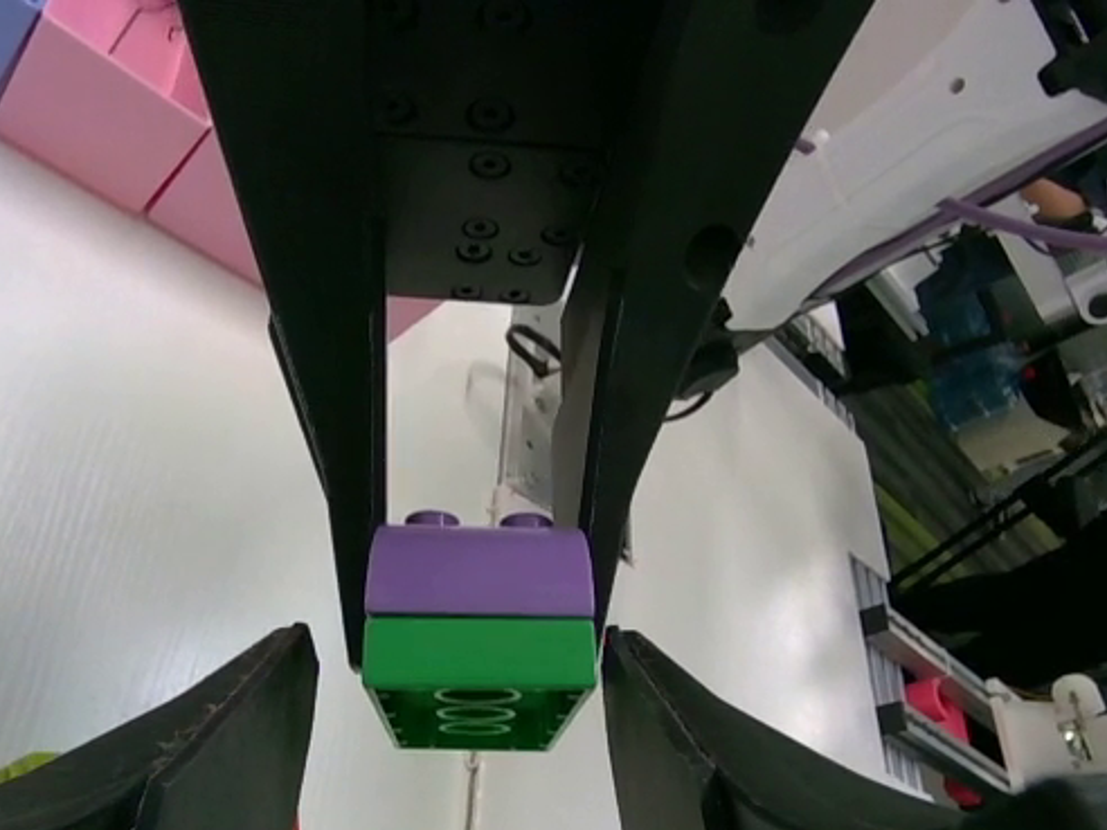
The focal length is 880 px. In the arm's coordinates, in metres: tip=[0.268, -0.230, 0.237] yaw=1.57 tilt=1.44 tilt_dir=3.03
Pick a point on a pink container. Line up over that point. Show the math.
Pink container: at (104, 102)
Where the gripper would land: (454, 650)
Error right in the image ≈ -0.059 m
Error up in the image ≈ 0.296 m
Image right, in the arm's axes = (cos(yaw), sin(yaw)) = (cos(1.57), sin(1.57)) = (0.001, 1.000)
Image up, in the arm's axes = (-sin(yaw), cos(yaw)) = (-1.000, 0.001)
Move = error right × image right + error up × image up = -0.059 × (0.001, 1.000) + 0.296 × (-1.000, 0.001) = (-0.296, -0.059) m
Target = tip + move = (0.268, -0.230) + (-0.296, -0.059) = (-0.028, -0.289) m
Distance to move = √((-0.296)² + (-0.059)²) = 0.302 m
Lined up before moving (within 0.02 m)? 0.302 ≥ 0.02, so no
